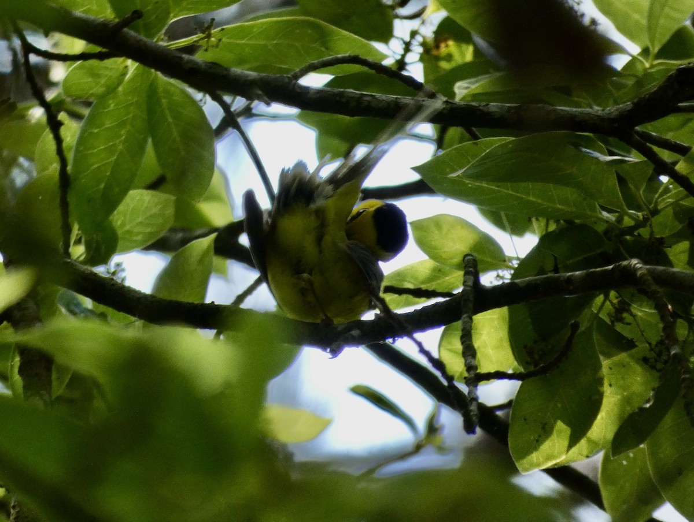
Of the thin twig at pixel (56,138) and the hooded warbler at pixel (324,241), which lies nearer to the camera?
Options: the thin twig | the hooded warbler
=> the thin twig
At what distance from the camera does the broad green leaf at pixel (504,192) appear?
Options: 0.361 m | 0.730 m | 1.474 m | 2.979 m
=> 0.361 m
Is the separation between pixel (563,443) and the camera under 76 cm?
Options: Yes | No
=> Yes
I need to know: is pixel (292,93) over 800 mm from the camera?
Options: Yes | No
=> No
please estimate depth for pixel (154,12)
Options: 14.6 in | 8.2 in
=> 14.6 in
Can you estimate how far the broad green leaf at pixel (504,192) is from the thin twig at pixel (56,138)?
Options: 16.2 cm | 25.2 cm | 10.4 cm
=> 16.2 cm
